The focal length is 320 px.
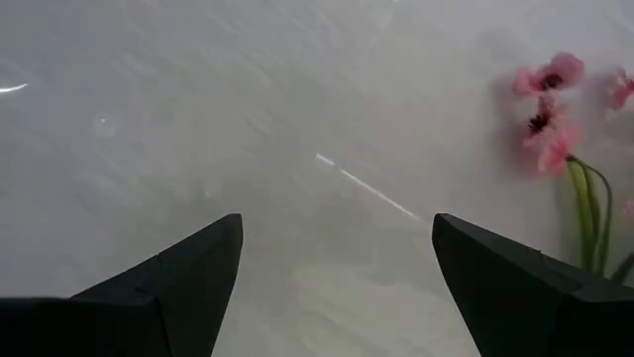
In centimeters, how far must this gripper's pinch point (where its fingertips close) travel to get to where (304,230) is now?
7.6

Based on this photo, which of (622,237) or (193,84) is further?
(622,237)

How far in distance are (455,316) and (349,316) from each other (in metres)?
0.066

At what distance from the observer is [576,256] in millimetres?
206

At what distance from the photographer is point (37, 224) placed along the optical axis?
0.530 ft

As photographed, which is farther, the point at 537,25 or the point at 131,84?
the point at 537,25

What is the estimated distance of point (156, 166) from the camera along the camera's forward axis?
0.560 ft

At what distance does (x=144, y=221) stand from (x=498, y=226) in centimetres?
20.7

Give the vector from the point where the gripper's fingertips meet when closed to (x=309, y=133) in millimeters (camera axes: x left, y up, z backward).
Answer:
(14, 42, -74)

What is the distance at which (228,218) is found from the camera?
9.9 centimetres

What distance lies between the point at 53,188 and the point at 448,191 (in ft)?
0.711

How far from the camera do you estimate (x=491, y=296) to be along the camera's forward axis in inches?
3.10

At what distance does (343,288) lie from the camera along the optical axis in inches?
7.27

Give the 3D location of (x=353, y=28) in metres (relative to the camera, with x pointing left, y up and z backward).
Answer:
(-0.022, 0.086, -0.188)

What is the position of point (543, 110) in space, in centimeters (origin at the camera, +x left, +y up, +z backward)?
(-14.7, 4.2, -20.6)

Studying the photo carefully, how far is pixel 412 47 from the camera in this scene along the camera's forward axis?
0.635 feet

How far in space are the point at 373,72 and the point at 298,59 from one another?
0.045 meters

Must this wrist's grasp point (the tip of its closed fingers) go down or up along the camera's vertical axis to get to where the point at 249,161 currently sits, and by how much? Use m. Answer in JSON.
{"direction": "up", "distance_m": 0.026}

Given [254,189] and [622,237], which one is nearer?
[254,189]

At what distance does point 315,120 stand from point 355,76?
0.035m

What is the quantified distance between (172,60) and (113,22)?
36 millimetres

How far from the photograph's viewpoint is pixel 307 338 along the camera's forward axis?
18.1 centimetres

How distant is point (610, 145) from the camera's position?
0.694 ft

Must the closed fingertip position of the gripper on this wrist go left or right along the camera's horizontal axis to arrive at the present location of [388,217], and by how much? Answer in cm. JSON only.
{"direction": "right", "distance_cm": 3.2}

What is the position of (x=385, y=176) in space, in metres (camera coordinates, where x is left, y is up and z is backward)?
(-0.041, 0.000, -0.189)
